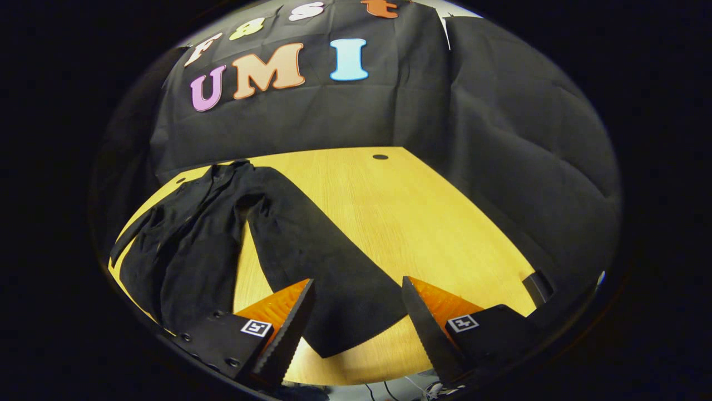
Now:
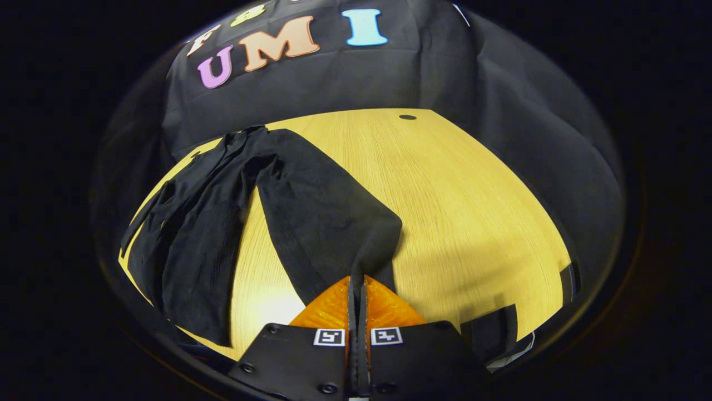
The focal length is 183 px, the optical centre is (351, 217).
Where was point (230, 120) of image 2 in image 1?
[215, 148]
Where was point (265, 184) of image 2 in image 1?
[254, 220]
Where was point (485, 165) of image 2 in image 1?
[448, 199]
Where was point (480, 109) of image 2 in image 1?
[449, 141]
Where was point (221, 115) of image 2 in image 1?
[206, 142]
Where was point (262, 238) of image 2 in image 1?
[256, 266]
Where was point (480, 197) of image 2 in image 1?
[441, 229]
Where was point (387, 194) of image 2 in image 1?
[359, 231]
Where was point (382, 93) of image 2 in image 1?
[358, 132]
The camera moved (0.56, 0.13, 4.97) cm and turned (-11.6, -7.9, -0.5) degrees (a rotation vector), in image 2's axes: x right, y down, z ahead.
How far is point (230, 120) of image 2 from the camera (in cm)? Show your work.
Match in image 1: (215, 148)
Lens distortion: too large to triangulate
Depth by eye ~ 68.4 cm
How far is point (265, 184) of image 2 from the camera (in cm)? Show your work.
Match in image 1: (254, 220)
Lens distortion: too large to triangulate
Depth by eye ~ 27.1 cm
